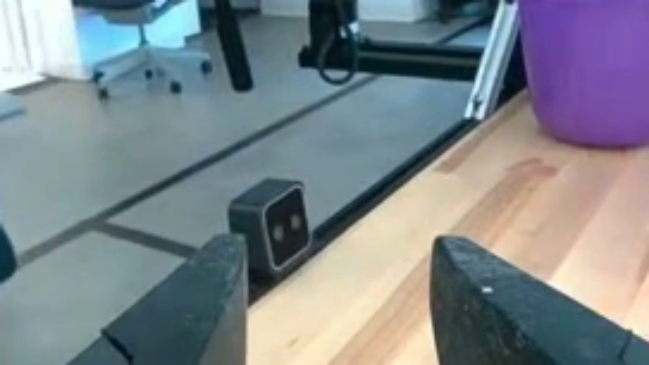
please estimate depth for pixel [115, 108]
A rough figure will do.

approximately 335 centimetres

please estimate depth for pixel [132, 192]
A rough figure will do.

approximately 247 centimetres

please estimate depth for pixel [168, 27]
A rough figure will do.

approximately 428 centimetres

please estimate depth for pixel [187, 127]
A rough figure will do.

approximately 302 centimetres

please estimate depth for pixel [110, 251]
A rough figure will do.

approximately 213 centimetres

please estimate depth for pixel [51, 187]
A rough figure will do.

approximately 260 centimetres

